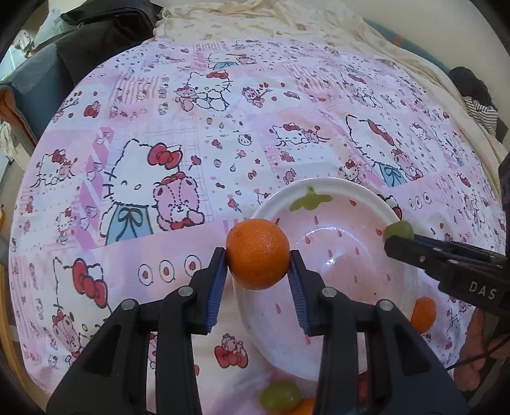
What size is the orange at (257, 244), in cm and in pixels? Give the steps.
Physical size ≈ 4.1 cm
Edge pixels: (256, 218), (260, 290)
Apparent size = √((260 − 256)² + (290 − 218)²) = 72 px
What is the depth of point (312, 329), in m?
0.062
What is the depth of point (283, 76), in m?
0.313
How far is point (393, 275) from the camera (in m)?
0.170
